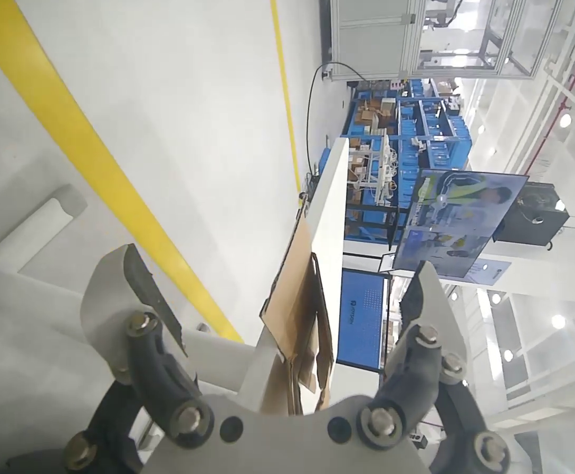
Between the spot at (480, 34) and the spot at (194, 260), the one more in the foreground is the spot at (194, 260).
The camera's distance to the spot at (480, 203) comes out to 2.10 m.
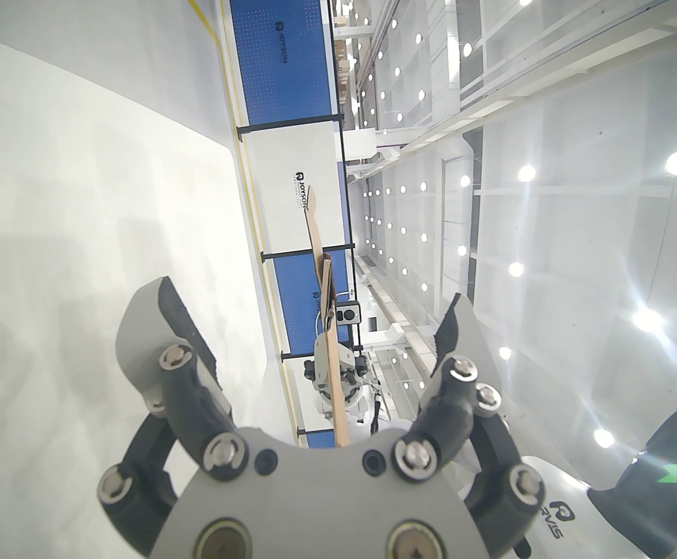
Between the spot at (274, 149) and the spot at (314, 458), the one more in the foreground is the spot at (314, 458).
The camera's distance to the spot at (195, 113) comes out to 1.75 m.
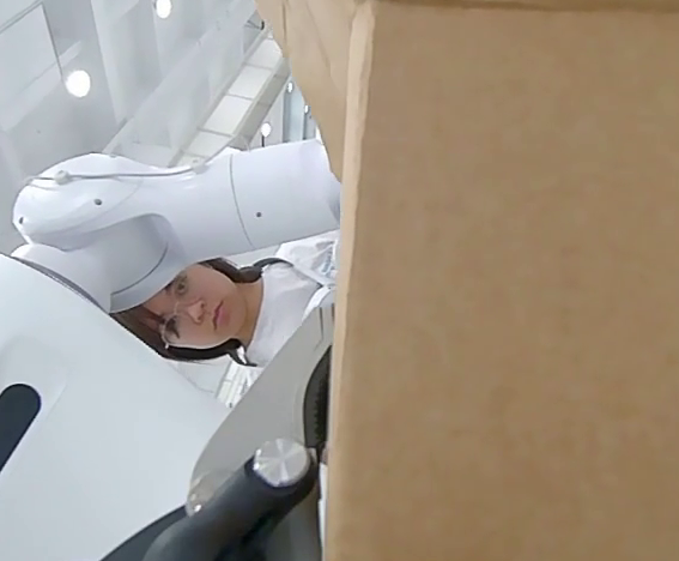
Between the spot at (307, 470) and the spot at (376, 400), the one more in the foreground is the spot at (376, 400).
The camera's distance to the carton at (638, 414) comes out to 0.05 m.
